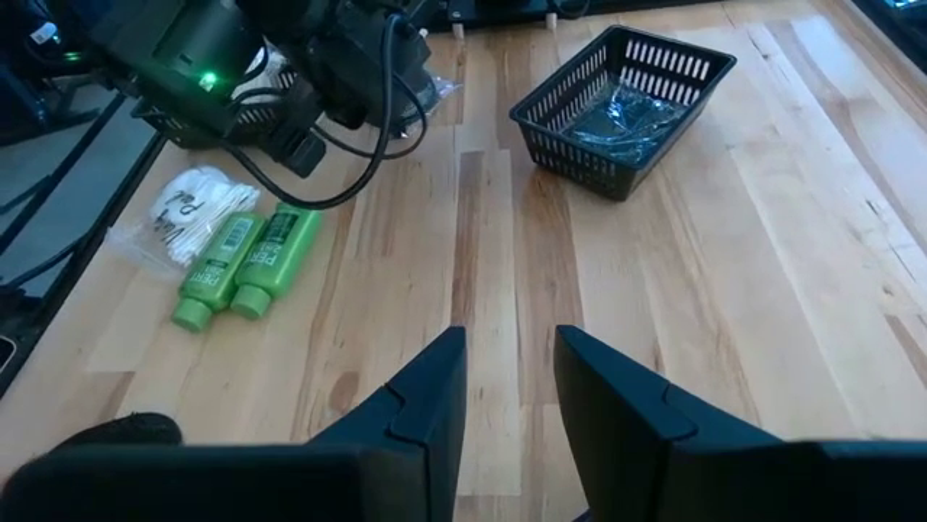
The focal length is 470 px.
**If someone blew on the black basket at 674,70 from the side facing the middle of the photo, which way would it drift in the image, left or right?**
right

**Does hugging the left side of the frame give more or less clearance from the black basket at 674,70 than hugging the right side?**
more

